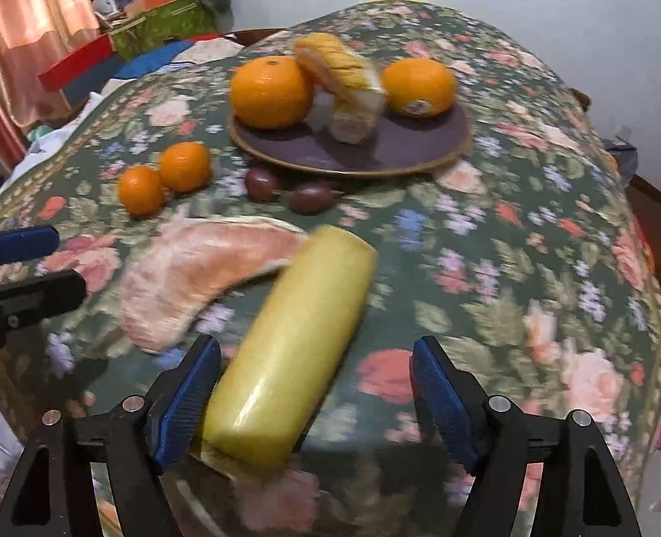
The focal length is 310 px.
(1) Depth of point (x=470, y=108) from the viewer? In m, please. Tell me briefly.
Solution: Close to 0.268 m.
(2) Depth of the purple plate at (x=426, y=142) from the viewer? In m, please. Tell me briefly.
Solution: Close to 0.209 m.
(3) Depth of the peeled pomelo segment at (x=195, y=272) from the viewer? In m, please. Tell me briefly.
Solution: Close to 0.136 m.
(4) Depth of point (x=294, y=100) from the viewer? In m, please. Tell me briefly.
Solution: Close to 0.196 m.
